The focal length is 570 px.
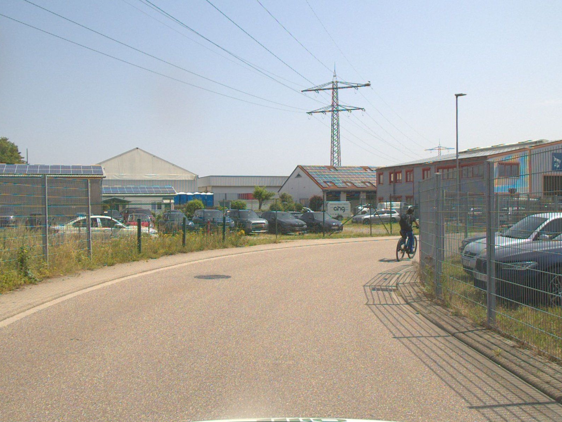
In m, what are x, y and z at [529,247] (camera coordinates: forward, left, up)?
(6.45, -2.80, -0.39)

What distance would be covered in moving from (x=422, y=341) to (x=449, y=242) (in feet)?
9.19

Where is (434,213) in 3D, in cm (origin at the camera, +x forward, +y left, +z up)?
(1046, -282, -4)

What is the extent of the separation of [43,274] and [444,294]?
8050mm

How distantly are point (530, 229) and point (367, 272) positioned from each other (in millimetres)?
8217

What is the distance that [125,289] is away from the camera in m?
10.8

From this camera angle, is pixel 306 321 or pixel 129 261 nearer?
pixel 306 321

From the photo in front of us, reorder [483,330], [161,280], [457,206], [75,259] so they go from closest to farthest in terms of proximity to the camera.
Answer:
[483,330] < [457,206] < [161,280] < [75,259]

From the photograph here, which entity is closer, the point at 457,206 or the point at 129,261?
the point at 457,206

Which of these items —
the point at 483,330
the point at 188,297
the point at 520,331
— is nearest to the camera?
the point at 520,331

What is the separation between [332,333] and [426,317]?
1.92 meters

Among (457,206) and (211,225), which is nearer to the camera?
(457,206)

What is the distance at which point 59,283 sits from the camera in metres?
11.1

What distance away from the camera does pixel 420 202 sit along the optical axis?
12307 mm

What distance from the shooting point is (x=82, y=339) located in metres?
6.61

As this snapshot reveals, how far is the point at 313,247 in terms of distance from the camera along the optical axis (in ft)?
74.4

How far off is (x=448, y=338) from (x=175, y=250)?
12085 millimetres

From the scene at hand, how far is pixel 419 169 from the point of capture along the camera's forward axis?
242ft

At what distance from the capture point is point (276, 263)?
16213 millimetres

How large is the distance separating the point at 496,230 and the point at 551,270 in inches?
56.5

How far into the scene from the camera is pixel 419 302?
379 inches

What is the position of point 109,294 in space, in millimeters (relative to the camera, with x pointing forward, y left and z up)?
(10112, 3081, -1421)

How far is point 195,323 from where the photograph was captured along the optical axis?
25.2 ft
